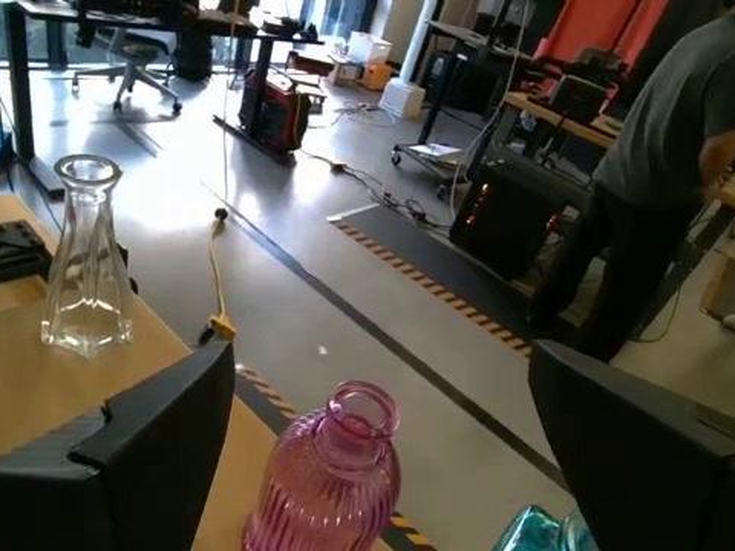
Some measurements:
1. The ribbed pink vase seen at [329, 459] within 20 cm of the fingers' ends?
yes
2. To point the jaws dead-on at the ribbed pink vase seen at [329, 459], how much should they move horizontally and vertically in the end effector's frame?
left by 1.4 cm, down by 8.4 cm
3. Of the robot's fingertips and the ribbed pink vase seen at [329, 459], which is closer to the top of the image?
the robot's fingertips
